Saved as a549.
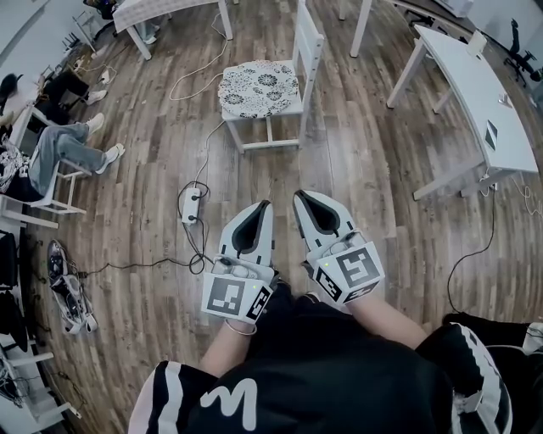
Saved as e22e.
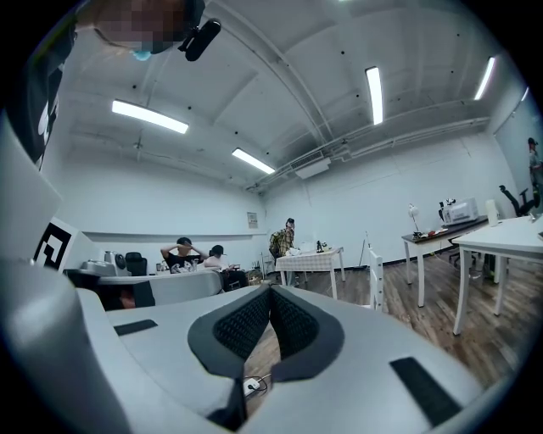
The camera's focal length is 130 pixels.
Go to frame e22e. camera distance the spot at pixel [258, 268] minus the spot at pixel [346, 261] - 0.76 m
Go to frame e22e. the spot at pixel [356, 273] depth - 2.63 m
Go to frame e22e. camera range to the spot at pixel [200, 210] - 2.95 m
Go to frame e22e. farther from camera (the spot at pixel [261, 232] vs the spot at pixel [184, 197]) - the spot at pixel [261, 232]
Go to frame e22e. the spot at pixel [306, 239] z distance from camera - 3.85 m
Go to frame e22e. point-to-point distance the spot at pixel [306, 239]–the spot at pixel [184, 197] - 3.55 m
